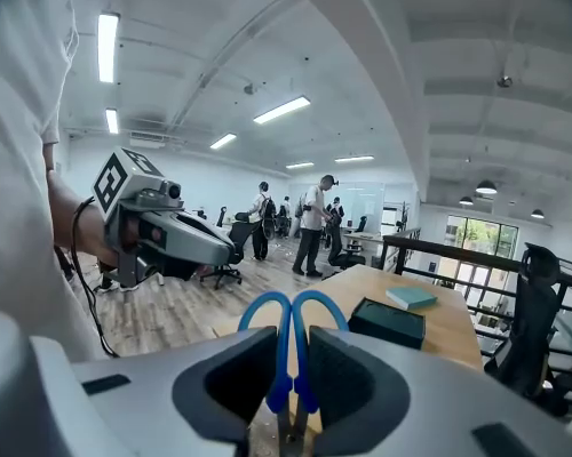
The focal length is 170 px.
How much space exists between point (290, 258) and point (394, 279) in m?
3.121

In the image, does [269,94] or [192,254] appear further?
[269,94]

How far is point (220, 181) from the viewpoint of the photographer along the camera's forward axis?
5474mm

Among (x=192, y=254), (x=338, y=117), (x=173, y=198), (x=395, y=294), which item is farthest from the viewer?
(x=338, y=117)

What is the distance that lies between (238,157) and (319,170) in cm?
291.1

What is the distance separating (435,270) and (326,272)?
17.002 feet

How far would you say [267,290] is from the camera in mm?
2359

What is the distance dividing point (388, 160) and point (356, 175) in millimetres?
1120

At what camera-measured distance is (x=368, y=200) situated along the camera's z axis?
16.741 feet

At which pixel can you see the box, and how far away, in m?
(388, 322), 0.452 m

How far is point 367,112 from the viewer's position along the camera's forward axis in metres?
3.390

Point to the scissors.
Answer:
[323,307]

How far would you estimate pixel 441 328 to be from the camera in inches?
18.61

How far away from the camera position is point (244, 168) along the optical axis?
591.8 centimetres

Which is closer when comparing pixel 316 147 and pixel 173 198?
pixel 173 198

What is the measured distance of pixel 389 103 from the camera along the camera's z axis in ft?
3.872

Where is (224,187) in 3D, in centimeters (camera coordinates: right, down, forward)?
(-203.0, -136.7, 557.3)

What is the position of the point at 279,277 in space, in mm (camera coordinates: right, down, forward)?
(-111, 832, 2878)

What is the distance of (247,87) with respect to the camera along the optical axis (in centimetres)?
202.7
